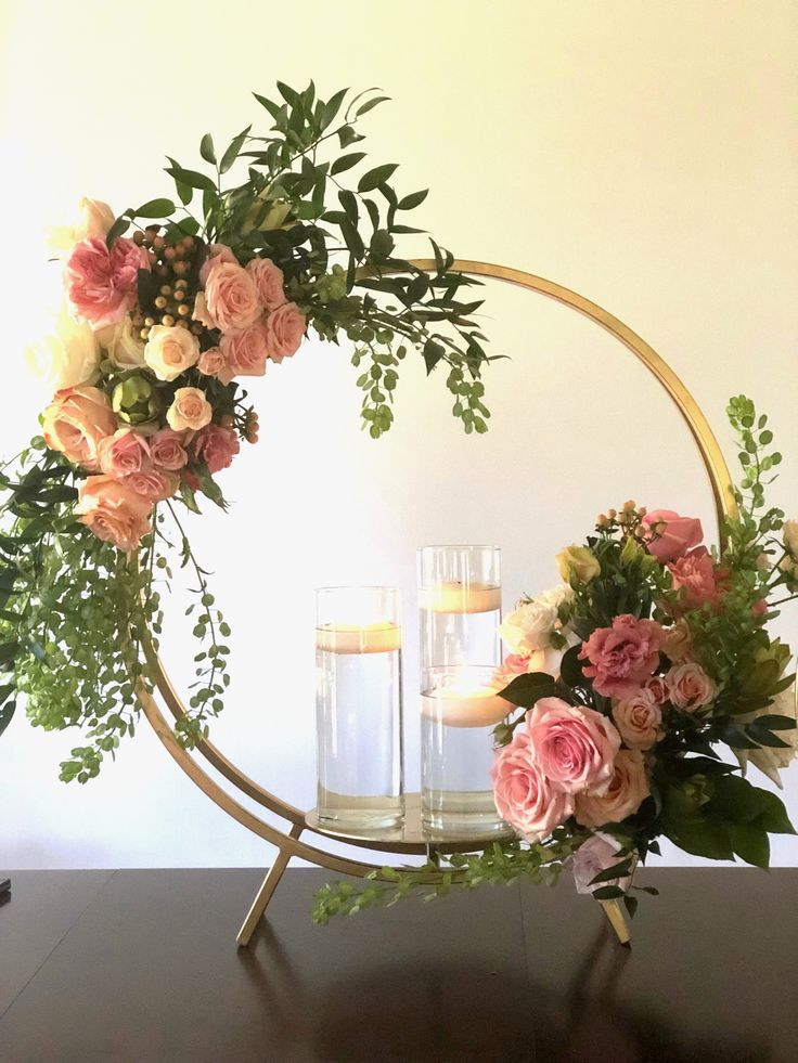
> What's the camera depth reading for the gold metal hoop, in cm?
147 centimeters
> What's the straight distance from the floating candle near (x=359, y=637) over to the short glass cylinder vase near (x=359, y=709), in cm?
7 centimeters
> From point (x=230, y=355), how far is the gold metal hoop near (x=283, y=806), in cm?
47 centimeters
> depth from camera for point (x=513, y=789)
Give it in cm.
125 centimeters
